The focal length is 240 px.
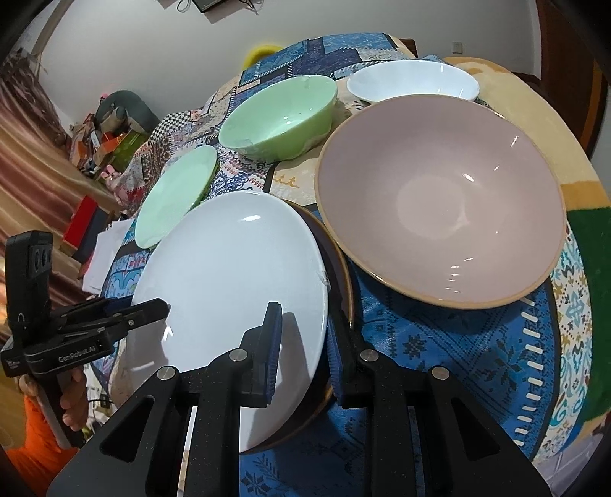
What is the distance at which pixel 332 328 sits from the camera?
0.097m

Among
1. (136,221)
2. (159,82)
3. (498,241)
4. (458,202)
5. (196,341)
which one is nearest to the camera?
(498,241)

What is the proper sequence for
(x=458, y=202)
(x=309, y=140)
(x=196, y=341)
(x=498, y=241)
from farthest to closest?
(x=309, y=140)
(x=196, y=341)
(x=458, y=202)
(x=498, y=241)

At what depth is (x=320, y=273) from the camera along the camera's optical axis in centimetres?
11.8

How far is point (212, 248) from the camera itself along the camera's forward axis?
18.5cm

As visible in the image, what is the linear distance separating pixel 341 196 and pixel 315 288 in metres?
0.058

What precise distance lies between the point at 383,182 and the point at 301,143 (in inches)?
3.71

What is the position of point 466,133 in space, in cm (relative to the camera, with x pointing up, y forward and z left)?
(8.9, 12.5, -12.4)

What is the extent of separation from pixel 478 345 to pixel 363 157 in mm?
142

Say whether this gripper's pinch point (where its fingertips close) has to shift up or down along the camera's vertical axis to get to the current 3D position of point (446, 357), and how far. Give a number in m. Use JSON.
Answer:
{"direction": "down", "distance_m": 0.019}

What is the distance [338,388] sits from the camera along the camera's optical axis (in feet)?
0.232

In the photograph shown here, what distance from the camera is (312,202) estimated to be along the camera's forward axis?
184mm

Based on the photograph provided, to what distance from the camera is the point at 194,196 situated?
11.52 inches

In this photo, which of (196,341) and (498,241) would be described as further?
(196,341)

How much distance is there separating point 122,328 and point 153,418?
13.5cm

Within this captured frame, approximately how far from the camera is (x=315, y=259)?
123mm

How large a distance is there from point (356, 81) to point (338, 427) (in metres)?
0.312

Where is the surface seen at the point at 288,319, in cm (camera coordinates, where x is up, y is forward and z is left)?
(-3.5, 12.5, 0.6)

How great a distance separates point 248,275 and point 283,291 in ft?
0.118

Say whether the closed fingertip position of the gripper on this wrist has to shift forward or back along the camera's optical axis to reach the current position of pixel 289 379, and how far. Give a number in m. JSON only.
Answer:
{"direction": "back", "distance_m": 0.025}

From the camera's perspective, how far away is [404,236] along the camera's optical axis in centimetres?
14.6

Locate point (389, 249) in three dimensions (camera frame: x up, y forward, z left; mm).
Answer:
(3, 136, -55)

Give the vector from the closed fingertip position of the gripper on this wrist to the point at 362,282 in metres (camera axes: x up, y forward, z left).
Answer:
(0.019, 0.012, -0.038)

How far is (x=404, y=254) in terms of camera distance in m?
0.136

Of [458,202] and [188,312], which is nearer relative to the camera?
[458,202]

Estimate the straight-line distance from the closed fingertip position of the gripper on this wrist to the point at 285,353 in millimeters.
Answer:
22
